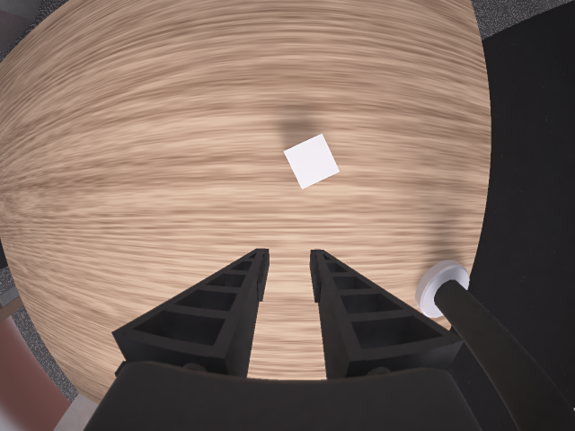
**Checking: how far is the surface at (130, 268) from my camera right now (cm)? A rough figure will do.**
I'd estimate 29 cm.

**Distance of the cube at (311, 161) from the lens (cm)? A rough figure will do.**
The depth is 21 cm.

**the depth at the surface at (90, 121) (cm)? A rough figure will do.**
Close to 23 cm.

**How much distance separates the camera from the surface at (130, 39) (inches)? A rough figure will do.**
8 in or so.

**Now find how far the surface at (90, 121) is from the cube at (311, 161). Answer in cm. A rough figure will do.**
The distance is about 32 cm.

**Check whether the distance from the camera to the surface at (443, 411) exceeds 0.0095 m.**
Yes

